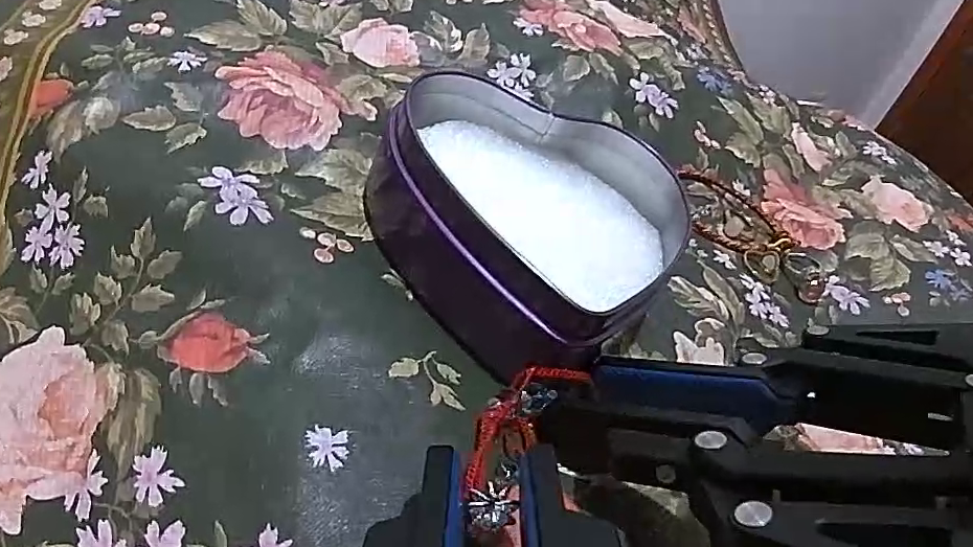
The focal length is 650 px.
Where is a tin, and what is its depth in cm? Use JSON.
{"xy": [452, 280], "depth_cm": 16.6}
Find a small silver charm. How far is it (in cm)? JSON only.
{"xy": [494, 510], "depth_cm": 13.9}
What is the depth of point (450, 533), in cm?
9.4
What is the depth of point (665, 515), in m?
0.16
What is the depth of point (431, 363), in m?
0.16
